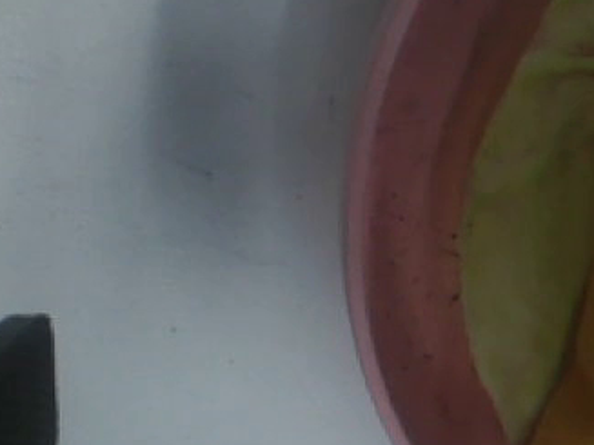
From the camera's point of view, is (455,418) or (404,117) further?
(455,418)

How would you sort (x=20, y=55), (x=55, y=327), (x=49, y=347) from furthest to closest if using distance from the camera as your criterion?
(x=55, y=327) → (x=20, y=55) → (x=49, y=347)

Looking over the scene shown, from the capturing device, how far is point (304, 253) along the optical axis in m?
0.201

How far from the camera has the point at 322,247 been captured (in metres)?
0.202

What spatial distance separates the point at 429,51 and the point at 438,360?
7.0 centimetres

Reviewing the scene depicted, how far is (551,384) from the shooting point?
18.9cm

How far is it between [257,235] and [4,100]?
0.058m

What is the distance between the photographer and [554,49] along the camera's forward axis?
0.177 meters

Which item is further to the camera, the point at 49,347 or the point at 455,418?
the point at 455,418

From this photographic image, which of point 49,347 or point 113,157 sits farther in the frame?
point 113,157

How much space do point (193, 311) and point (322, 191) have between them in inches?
1.51

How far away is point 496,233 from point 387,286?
0.084ft

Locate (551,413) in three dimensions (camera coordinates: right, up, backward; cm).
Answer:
(5.1, -3.8, -18.6)

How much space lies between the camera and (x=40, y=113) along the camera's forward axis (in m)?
0.181

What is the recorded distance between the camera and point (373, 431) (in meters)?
0.220

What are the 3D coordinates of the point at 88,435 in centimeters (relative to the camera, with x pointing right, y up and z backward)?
(-4.6, -4.6, -20.7)

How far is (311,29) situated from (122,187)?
0.167ft

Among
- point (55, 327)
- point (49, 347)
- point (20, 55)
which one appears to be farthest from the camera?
point (55, 327)

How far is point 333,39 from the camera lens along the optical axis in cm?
18.6

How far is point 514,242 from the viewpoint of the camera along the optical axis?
0.623 ft

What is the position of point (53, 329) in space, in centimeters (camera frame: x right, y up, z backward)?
(-5.1, -2.2, -19.7)

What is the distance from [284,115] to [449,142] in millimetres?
35

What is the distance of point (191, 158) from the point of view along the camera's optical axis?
0.622ft
